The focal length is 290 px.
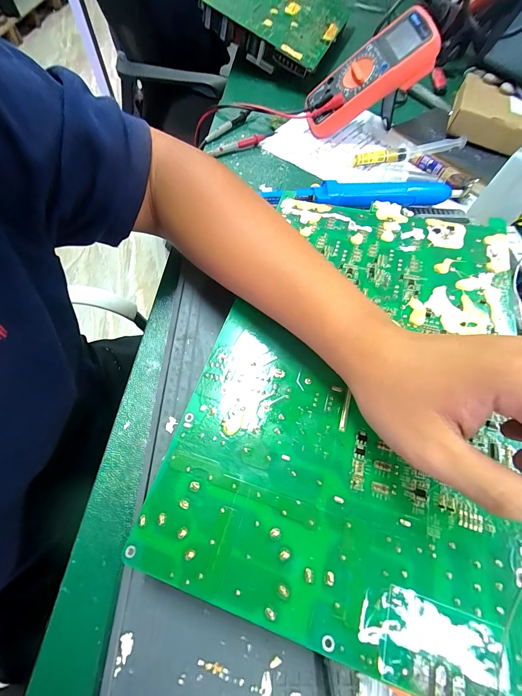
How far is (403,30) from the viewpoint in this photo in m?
0.386

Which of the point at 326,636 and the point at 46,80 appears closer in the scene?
the point at 326,636

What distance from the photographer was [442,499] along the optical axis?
0.170 meters

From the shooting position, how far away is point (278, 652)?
176 mm

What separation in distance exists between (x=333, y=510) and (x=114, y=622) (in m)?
0.150

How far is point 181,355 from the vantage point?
0.262m

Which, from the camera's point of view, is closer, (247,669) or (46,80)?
(247,669)

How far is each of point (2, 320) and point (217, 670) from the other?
0.273 meters

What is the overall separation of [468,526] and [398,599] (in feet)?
0.184

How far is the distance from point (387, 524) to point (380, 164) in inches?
17.50

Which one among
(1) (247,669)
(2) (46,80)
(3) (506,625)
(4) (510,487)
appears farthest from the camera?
(2) (46,80)

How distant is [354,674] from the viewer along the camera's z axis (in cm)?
17.5

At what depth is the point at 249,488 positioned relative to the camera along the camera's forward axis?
0.180 meters

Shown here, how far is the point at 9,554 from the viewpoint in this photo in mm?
242

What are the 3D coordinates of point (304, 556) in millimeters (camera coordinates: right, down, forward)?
(25, 117, 162)

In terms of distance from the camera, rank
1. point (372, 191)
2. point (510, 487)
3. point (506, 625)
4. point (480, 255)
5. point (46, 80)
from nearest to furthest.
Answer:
point (510, 487) < point (506, 625) < point (46, 80) < point (480, 255) < point (372, 191)

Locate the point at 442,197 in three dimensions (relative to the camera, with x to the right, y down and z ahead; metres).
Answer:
(0.230, -0.192, 0.368)

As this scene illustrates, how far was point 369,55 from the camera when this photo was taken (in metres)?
0.409

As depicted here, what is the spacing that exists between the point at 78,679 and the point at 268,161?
0.534 metres

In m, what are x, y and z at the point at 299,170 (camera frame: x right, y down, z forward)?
(0.054, -0.250, 0.406)

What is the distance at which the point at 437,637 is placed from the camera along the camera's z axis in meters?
0.143

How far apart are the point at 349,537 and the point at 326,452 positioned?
4.7 centimetres

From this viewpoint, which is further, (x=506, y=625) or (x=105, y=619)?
(x=105, y=619)
